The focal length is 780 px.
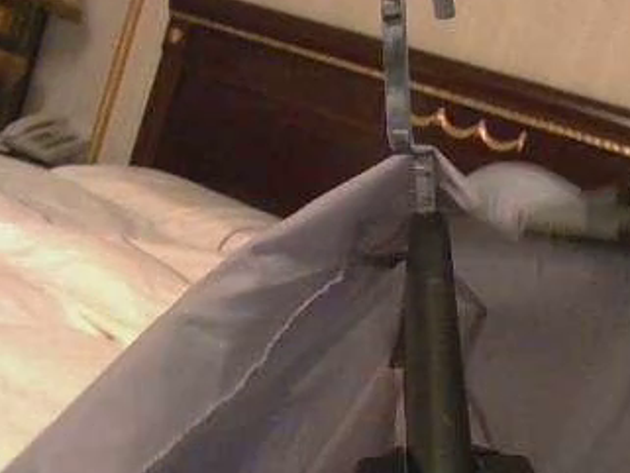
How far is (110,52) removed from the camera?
2.57 metres

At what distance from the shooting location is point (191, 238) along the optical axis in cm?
176.0

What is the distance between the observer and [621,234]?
23.6cm

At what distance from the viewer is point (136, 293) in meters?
1.00

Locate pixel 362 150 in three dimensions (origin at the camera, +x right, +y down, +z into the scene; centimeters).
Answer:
(12.6, -22.1, 201.5)

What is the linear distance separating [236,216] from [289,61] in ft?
1.69

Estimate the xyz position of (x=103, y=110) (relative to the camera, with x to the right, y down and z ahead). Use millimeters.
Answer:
(-662, -393, 2562)

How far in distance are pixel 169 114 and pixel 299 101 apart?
451 millimetres

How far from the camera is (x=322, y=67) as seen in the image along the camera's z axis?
208.3 centimetres

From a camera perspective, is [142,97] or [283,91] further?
[142,97]

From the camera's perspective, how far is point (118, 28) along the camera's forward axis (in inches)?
100.71

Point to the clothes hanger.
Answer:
(397, 69)

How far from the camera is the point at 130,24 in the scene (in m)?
2.53

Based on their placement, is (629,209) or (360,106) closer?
(629,209)

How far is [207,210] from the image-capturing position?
1845mm

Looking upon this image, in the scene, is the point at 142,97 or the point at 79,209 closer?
the point at 79,209

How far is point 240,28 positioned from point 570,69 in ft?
3.03

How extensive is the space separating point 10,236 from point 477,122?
1125 millimetres
